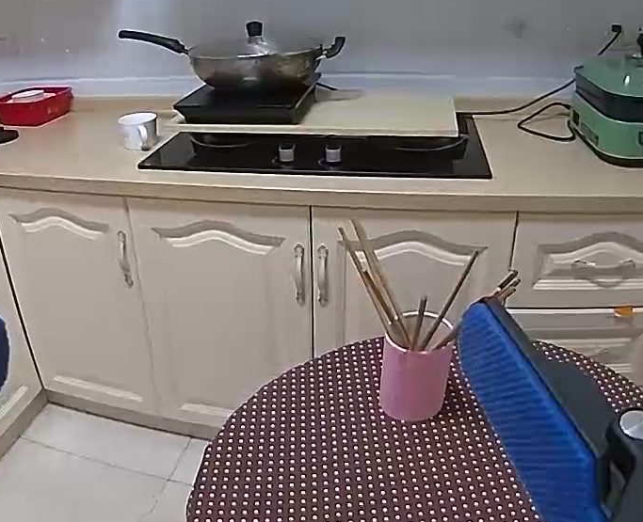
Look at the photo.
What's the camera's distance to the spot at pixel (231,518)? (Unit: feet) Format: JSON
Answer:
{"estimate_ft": 1.8}
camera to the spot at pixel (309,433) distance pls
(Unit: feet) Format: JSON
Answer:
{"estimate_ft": 2.1}
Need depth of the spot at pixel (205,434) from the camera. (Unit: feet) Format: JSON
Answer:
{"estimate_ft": 4.9}
